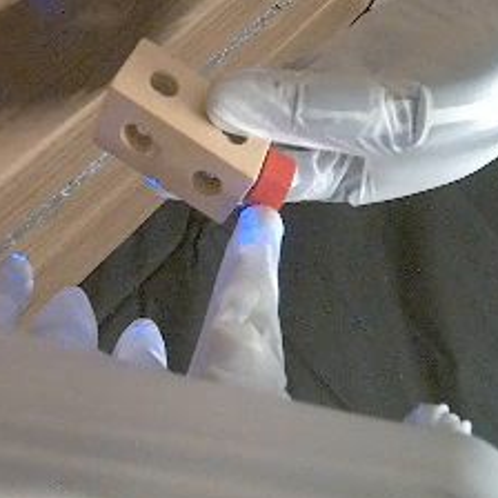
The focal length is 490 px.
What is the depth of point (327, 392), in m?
0.645
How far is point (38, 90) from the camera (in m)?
0.243
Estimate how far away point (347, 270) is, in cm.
69.8
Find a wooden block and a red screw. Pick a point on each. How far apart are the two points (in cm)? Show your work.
Wooden block: at (176, 127), depth ≈ 17.4 cm
Red screw: at (276, 178), depth ≈ 19.0 cm
Difference in the image plane ≈ 4.1 cm
Depth difference = 19.0 - 17.4 = 1.6 cm
Straight-line distance = sqrt(difference in the image plane^2 + depth difference^2) = sqrt(4.1^2 + 1.6^2) = 4.4 cm
